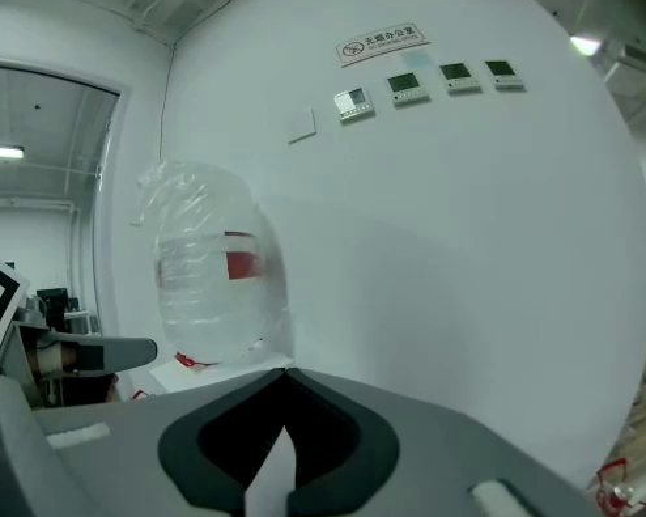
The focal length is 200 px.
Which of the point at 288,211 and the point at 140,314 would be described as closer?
the point at 288,211

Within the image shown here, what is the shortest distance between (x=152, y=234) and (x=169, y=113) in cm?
101.0

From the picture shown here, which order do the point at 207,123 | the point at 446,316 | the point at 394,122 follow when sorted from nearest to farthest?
the point at 446,316 < the point at 394,122 < the point at 207,123

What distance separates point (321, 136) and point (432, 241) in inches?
13.84

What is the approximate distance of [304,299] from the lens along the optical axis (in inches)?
18.72

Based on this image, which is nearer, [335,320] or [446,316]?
[446,316]

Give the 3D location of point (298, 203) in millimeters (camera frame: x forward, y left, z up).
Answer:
(481, 58, 137)

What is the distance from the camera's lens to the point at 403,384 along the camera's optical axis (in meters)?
0.379

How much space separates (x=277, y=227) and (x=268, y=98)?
16.54 inches

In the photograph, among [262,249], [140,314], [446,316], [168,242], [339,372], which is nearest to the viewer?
[168,242]

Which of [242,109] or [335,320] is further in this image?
[242,109]

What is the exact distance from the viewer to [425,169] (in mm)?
372

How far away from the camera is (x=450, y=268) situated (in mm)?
356

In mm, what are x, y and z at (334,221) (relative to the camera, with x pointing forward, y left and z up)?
(448, -26, 83)

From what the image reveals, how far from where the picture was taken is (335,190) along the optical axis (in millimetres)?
446

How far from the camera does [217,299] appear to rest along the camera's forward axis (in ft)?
1.079

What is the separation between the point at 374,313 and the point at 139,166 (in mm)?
1316

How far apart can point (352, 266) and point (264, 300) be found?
0.212 meters

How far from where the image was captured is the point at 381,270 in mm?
407

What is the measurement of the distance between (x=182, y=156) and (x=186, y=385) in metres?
0.882

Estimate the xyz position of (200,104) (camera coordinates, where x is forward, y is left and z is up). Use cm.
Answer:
(64.8, 50.2, 69.5)

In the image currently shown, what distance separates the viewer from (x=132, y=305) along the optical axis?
0.698 m

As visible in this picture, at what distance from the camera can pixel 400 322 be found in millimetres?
390
